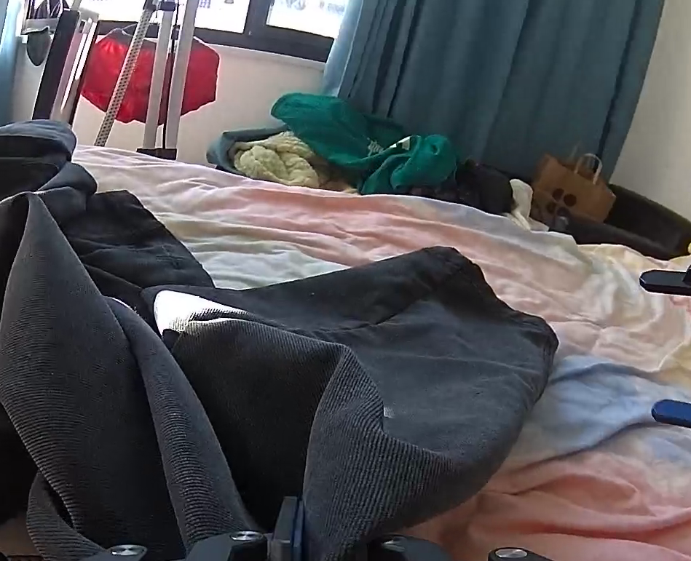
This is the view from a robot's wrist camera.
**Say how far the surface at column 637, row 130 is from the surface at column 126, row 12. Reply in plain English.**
Straight-line distance, the surface at column 637, row 130 to the surface at column 126, row 12: 213.2 cm.

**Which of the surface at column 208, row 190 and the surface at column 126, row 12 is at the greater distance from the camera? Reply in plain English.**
For the surface at column 208, row 190 versus the surface at column 126, row 12, the deeper object is the surface at column 126, row 12.

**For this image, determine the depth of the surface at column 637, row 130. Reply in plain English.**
The distance from the camera to the surface at column 637, row 130 is 207.3 cm.

